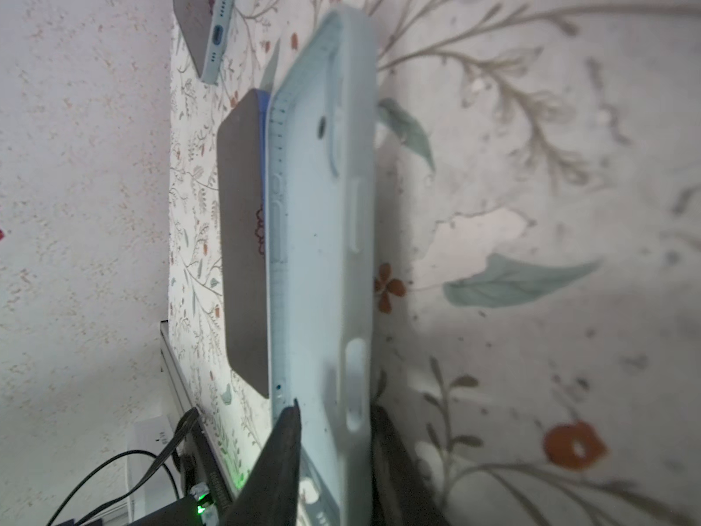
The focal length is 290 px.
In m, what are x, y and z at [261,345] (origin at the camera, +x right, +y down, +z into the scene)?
(-0.047, 0.040, 0.151)

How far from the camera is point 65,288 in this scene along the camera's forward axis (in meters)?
0.370

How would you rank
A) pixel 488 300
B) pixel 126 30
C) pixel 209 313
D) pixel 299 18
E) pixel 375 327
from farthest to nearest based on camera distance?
pixel 126 30 → pixel 209 313 → pixel 299 18 → pixel 375 327 → pixel 488 300

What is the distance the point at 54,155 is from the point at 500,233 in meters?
0.499

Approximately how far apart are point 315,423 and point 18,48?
499mm

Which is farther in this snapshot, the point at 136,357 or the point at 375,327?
the point at 136,357

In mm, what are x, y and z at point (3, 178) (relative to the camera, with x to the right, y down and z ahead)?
(-403, -92, 316)

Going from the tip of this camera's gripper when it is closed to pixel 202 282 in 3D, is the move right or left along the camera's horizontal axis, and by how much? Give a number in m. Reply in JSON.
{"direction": "left", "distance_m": 0.129}

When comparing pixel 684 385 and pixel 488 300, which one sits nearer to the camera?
pixel 684 385

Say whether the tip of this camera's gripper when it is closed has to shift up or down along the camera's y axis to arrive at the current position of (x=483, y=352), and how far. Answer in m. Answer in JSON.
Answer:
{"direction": "up", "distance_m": 0.028}

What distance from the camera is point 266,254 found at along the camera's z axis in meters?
0.138

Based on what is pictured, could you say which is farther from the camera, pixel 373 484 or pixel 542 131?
pixel 373 484

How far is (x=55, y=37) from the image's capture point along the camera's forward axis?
32.3cm

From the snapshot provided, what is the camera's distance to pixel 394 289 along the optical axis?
0.303 ft

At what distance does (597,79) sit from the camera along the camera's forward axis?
55 millimetres

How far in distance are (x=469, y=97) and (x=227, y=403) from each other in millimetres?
232

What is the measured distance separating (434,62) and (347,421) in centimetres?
9.5

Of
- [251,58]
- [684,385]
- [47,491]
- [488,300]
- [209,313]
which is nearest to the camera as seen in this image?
[684,385]

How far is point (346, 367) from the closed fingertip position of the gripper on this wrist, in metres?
0.024

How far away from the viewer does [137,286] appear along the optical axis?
42.5 centimetres

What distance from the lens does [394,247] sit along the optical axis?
0.092 metres

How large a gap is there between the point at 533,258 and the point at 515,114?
0.096 ft

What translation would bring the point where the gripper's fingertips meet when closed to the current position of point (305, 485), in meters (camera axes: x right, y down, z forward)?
(-0.012, 0.036, 0.025)

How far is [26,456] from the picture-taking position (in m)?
0.375

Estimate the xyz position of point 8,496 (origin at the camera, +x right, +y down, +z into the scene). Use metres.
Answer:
(-0.452, 0.288, 0.370)

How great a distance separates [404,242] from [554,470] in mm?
58

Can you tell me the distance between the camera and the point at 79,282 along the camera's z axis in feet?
1.244
